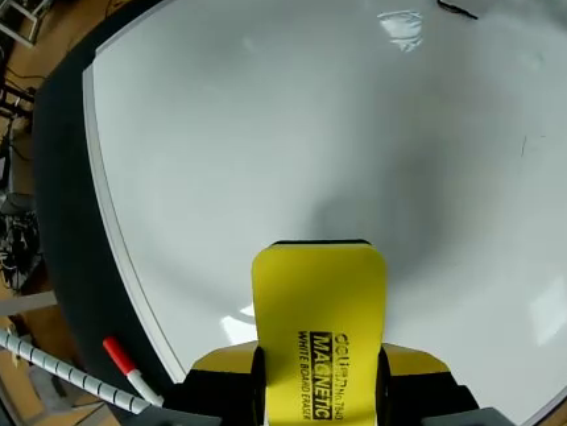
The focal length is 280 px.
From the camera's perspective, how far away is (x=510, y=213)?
0.521ft

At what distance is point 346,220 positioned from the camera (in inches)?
7.04

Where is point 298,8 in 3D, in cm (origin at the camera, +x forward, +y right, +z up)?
(20.0, 0.6, 18.3)

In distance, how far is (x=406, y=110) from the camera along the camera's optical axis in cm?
17.8

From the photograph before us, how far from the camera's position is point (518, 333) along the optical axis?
0.486 ft

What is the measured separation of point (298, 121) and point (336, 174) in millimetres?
47

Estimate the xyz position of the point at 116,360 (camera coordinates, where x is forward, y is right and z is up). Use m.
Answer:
(0.195, -0.158, -0.130)

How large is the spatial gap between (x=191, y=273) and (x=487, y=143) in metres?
0.24

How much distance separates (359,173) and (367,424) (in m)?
0.15

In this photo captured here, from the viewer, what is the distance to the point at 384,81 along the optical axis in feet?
0.60

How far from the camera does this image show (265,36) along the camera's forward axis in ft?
0.66

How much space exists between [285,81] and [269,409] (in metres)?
0.20

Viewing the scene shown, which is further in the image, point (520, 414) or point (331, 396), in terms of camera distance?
point (520, 414)

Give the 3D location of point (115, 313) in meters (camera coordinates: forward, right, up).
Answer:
(0.206, -0.155, -0.086)

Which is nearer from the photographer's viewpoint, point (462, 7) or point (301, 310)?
point (301, 310)

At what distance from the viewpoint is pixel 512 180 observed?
16.0cm

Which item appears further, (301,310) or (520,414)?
(520,414)

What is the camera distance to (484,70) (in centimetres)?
16.9

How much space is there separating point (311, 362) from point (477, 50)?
27.0 centimetres

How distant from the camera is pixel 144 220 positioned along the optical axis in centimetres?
20.3

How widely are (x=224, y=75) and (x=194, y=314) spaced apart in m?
0.19
